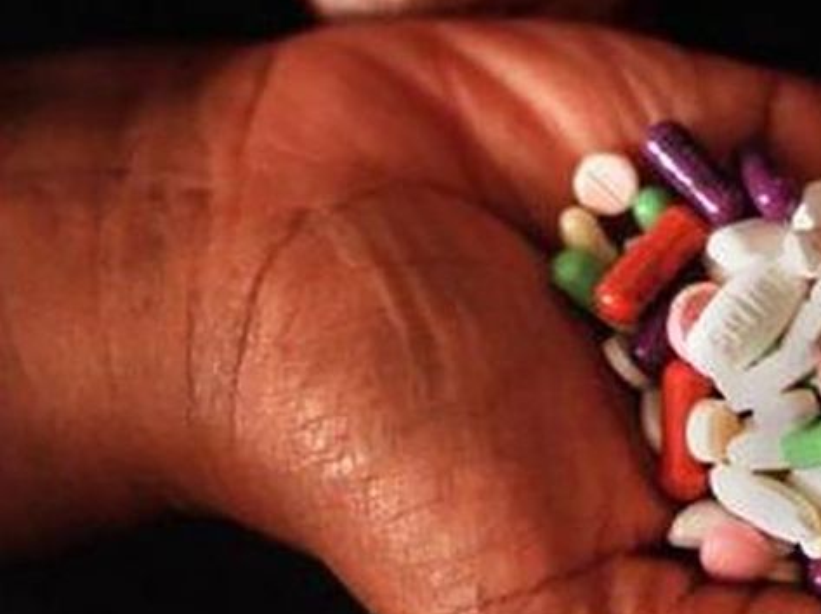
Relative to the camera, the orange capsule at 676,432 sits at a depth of 22.5 inches.
